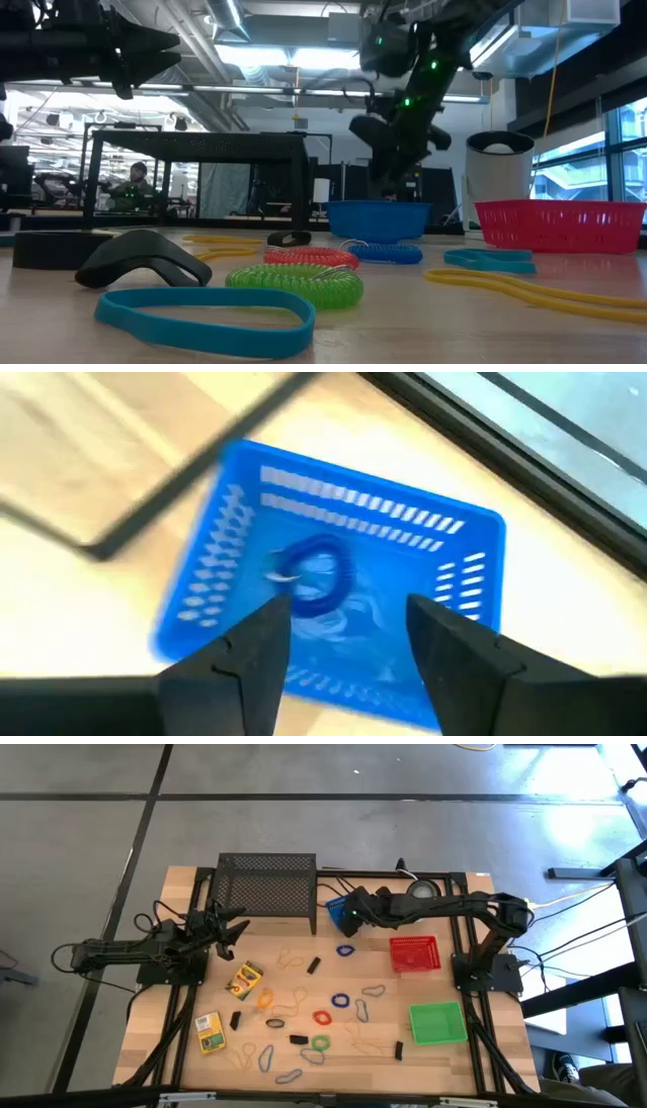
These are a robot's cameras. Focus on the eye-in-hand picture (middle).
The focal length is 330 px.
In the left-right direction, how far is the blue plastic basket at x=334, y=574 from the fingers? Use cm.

The lateral offset of the blue plastic basket at x=334, y=574 from the gripper fingertips is 0.3 centimeters to the left.

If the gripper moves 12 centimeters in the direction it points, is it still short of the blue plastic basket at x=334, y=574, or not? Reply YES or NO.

NO.

